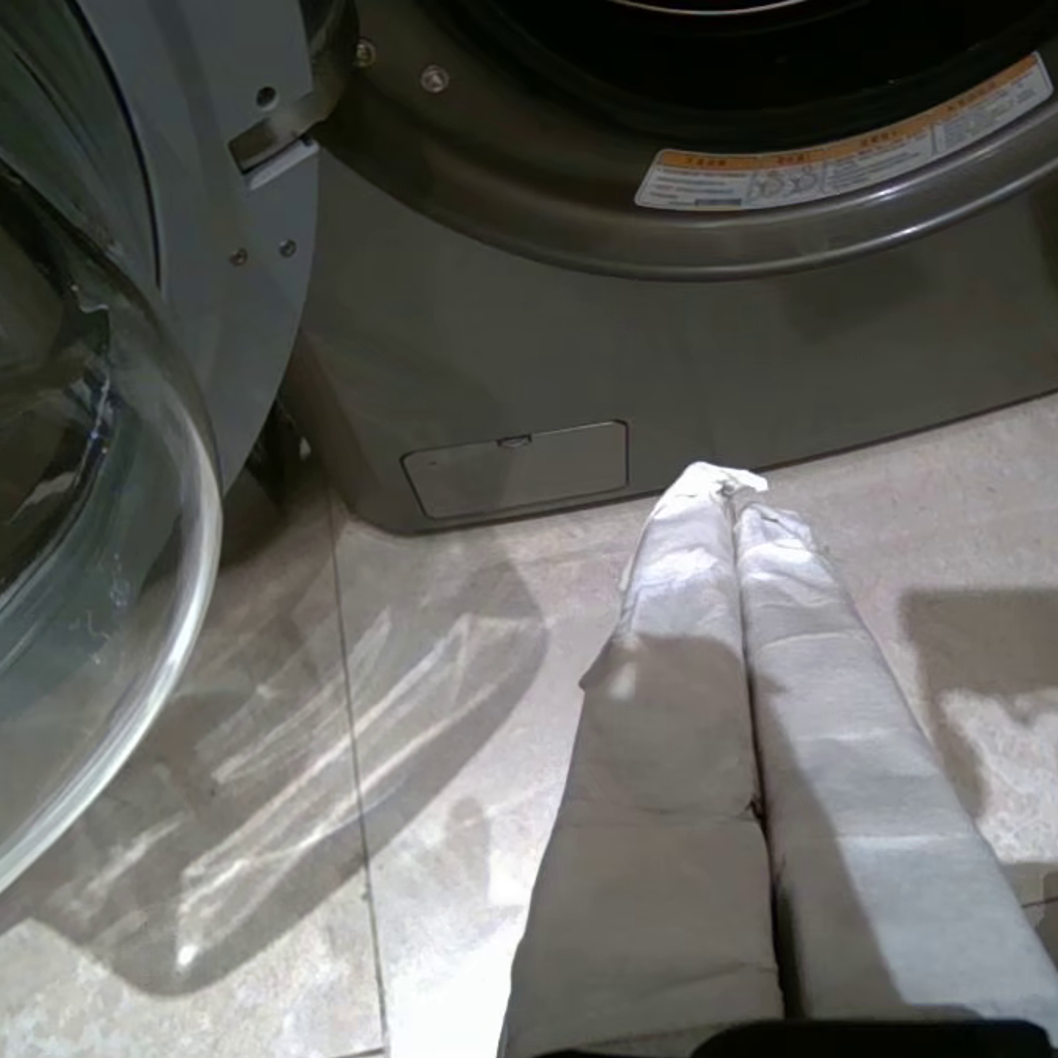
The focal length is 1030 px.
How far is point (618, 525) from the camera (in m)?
0.843
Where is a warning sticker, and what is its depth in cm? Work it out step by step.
Location: (701, 183)
Edge pixels: (635, 202), (1051, 95)
Size in pixels = √((1051 - 635)² + (202 - 95)²) = 430 px
Actual size ≈ 23.8 cm
Depth = focal length · actual size / size in pixels = 1030 · 23.8 / 430 = 57.0 cm
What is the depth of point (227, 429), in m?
0.428
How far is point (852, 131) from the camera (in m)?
0.556
